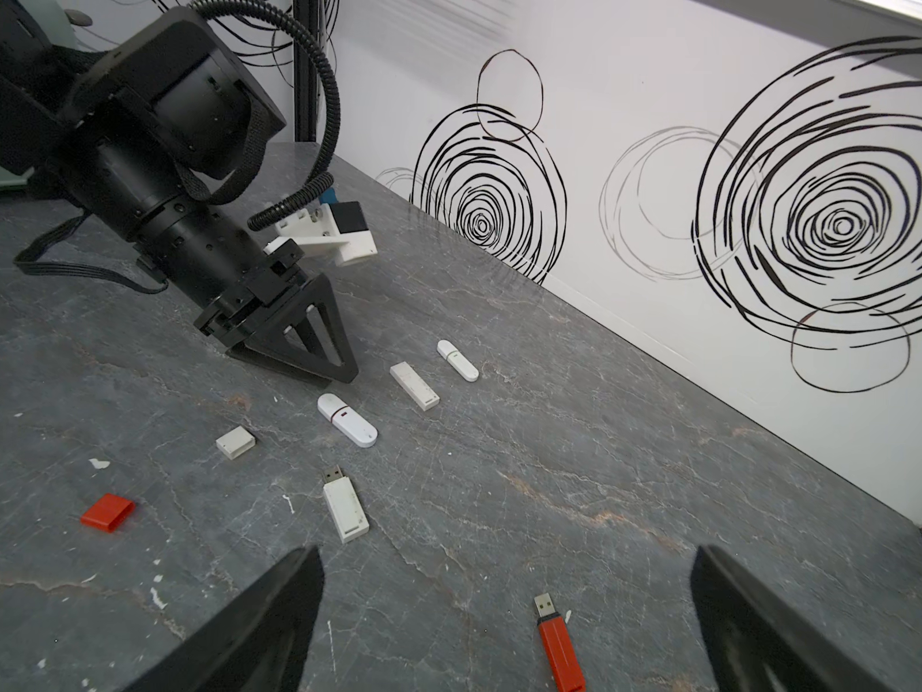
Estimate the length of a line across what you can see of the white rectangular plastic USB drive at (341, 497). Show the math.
Real size ≈ 5.2 cm
Edge pixels: (330, 469), (357, 537)
Size in the image = √((357 − 330)² + (537 − 469)²) = 73 px
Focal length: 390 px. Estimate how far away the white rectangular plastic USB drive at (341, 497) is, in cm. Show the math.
Distance = focal length × real size / size in the image = 390 × 5.2 / 73 = 27.8 cm
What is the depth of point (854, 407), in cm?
51.3
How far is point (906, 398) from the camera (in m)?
0.486
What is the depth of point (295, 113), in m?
0.771
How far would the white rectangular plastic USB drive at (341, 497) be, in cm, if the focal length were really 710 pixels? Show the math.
Distance = focal length × real size / size in the image = 710 × 5.2 / 73 = 50.6 cm
